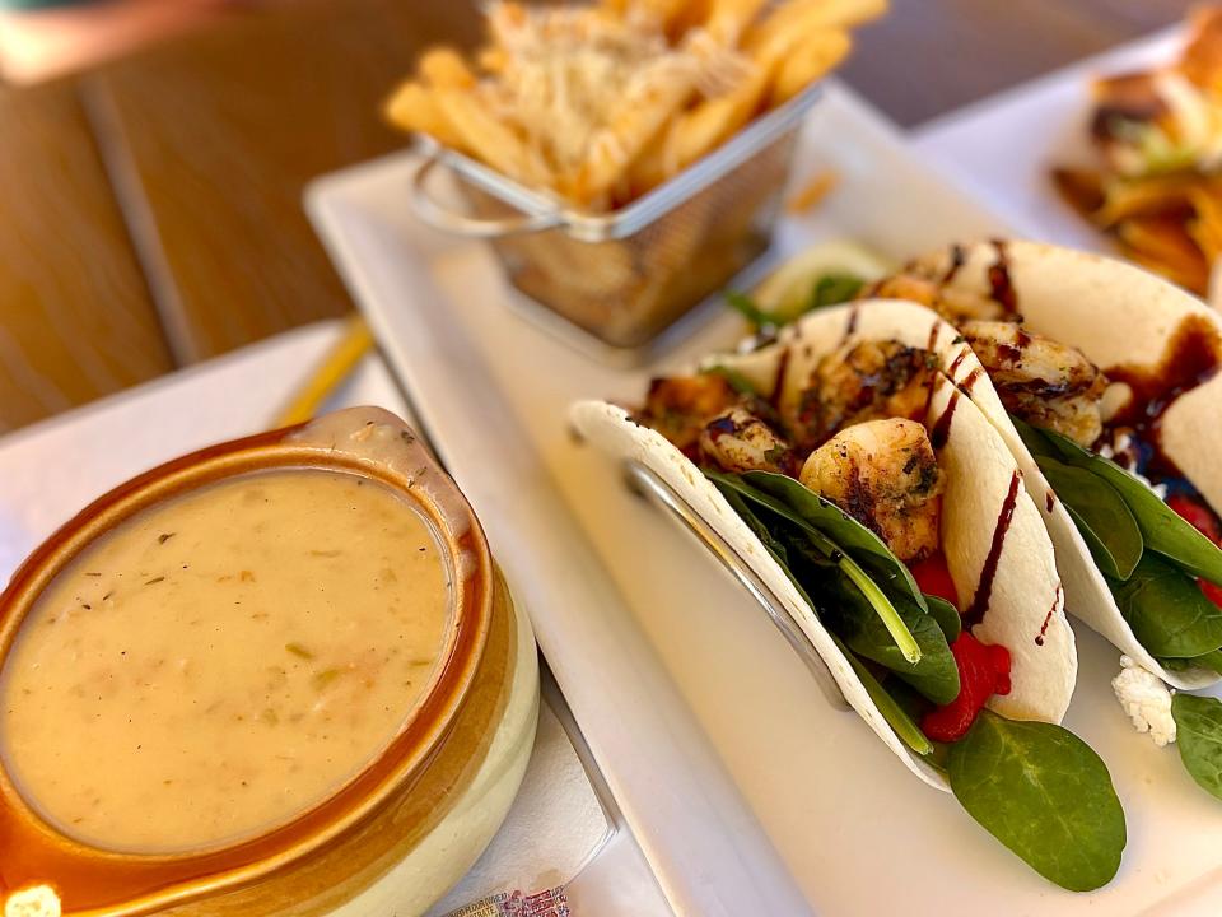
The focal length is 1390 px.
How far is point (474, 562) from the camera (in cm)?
36.8
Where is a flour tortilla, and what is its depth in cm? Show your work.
Position in the image: (961, 511)
Endpoints: (717, 362), (1076, 660)
Span in pixels = √((1076 − 717)² + (660 − 362)²) = 467 px
True span ≈ 13.5 cm
Depth = focal length × true span ÷ span in pixels = 1390 × 13.5 ÷ 467 = 40.2 cm
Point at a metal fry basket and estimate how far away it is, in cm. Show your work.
Position in the image: (626, 240)
Endpoints: (420, 217), (779, 209)
Span in pixels = √((779 − 420)² + (217 − 209)²) = 359 px
True span ≈ 13.6 cm
Depth = focal length × true span ÷ span in pixels = 1390 × 13.6 ÷ 359 = 52.7 cm
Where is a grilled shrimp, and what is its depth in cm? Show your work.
Position in the image: (1040, 378)
Endpoints: (966, 322), (1102, 426)
Span in pixels = √((1102 − 966)² + (426 − 322)²) = 171 px
True span ≈ 5.1 cm
Depth = focal length × true span ÷ span in pixels = 1390 × 5.1 ÷ 171 = 41.5 cm
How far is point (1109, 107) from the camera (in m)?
0.61
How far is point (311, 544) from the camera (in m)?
0.38
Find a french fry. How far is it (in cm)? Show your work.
Position in the image: (628, 138)
Endpoints: (574, 196), (684, 78)
Span in pixels = √((684 − 574)² + (196 − 78)²) = 161 px
True span ≈ 5.6 cm
Depth = focal length × true span ÷ span in pixels = 1390 × 5.6 ÷ 161 = 48.3 cm
